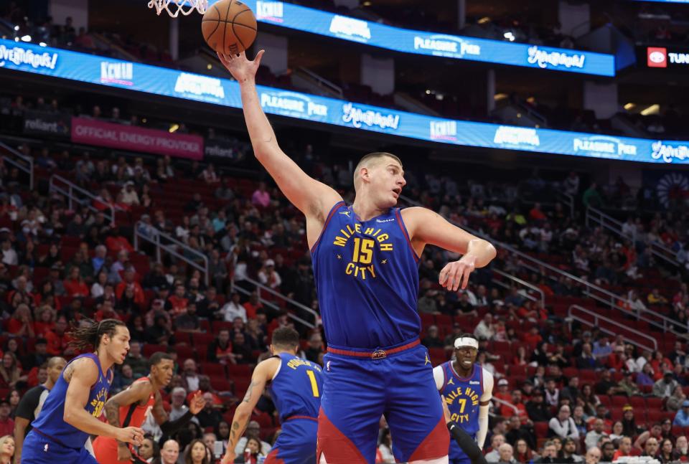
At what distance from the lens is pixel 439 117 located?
2986cm

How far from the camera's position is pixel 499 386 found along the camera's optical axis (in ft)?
56.9

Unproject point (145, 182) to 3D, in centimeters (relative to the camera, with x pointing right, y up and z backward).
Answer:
(-446, 111, -2125)

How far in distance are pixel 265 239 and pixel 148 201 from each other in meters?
2.70

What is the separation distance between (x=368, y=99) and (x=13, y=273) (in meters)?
15.9

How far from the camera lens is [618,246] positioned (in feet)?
94.0

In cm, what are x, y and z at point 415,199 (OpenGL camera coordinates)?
(209, 98, -2800)

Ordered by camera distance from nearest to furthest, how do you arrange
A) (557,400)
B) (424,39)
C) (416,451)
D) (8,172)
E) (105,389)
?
(416,451), (105,389), (557,400), (8,172), (424,39)

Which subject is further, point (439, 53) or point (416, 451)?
point (439, 53)

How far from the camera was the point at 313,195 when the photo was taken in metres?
4.91

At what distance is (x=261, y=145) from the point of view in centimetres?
494

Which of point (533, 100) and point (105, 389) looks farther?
point (533, 100)

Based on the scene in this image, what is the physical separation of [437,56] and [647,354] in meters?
13.2

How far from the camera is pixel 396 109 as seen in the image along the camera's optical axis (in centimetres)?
2914

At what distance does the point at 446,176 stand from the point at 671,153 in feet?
25.4

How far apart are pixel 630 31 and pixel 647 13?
3063 millimetres

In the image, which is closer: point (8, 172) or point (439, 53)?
point (8, 172)

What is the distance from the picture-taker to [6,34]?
71.0 ft

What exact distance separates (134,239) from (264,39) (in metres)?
12.5

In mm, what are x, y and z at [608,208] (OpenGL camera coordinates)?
(8795, 790, -31609)

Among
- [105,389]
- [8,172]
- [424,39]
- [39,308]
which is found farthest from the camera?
[424,39]

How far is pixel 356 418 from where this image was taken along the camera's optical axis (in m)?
4.60

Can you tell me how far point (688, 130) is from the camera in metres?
34.9
